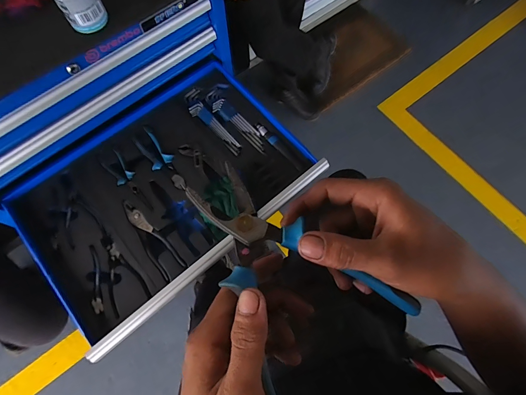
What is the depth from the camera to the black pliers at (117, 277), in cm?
65.8
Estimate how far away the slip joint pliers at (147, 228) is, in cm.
68.2
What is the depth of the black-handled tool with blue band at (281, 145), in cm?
75.6
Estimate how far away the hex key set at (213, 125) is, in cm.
78.7
